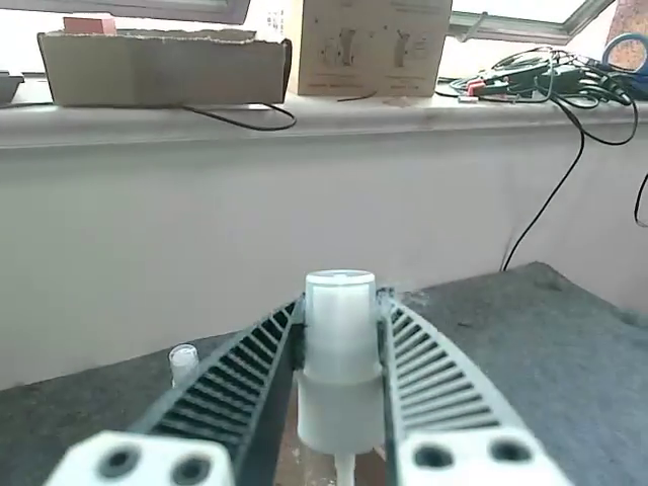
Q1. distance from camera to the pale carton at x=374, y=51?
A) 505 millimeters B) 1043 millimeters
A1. A

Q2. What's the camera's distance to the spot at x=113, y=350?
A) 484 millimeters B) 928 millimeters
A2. A

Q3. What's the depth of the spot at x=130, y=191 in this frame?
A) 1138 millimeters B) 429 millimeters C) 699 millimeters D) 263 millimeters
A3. B

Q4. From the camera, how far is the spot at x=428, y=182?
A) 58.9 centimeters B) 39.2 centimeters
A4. A

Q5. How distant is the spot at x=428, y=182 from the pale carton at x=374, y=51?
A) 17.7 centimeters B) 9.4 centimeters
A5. A

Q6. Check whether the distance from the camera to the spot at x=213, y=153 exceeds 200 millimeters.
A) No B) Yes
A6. B

